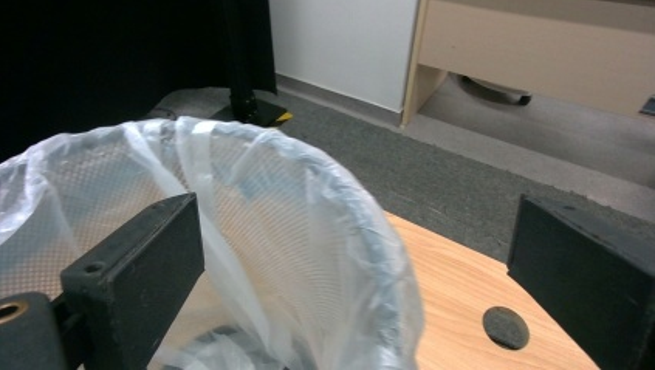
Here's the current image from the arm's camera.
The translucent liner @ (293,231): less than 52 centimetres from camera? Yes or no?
Yes.
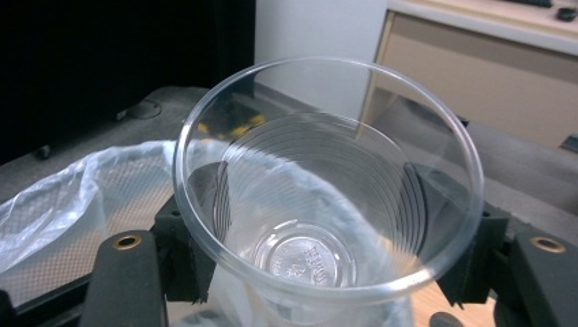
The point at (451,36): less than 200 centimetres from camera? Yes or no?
Yes.
